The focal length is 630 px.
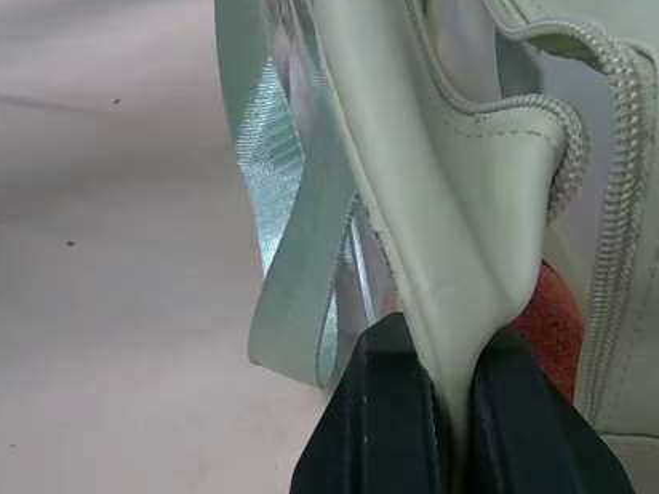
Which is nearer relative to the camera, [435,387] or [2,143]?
[435,387]

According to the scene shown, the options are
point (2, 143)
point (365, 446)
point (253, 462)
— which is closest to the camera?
point (365, 446)

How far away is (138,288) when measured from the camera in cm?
25.6

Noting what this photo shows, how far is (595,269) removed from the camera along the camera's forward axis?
0.270ft

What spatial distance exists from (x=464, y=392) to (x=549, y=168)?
0.03 metres

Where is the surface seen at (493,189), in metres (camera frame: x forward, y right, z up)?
(0.084, 0.022, 0.008)

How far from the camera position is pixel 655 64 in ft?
0.25

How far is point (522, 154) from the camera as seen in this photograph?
0.08 meters

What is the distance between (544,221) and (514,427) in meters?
0.03

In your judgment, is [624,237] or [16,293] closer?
[624,237]

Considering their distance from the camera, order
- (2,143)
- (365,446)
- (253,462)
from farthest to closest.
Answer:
(2,143), (253,462), (365,446)

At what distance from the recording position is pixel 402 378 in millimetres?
68

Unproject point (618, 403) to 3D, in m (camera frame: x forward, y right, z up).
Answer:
(0.092, 0.044, -0.024)

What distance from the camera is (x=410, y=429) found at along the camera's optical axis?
62 millimetres

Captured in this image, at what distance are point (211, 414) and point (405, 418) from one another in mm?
167

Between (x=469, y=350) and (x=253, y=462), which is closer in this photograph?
(x=469, y=350)

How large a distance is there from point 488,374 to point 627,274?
2.7cm

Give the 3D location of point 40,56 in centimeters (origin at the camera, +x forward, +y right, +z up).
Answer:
(37.2, -16.5, 10.9)

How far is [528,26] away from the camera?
8.9cm

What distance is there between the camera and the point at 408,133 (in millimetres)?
83

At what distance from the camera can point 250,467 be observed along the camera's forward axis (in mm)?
205

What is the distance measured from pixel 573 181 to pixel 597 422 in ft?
0.14

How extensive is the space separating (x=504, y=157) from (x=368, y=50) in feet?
0.08
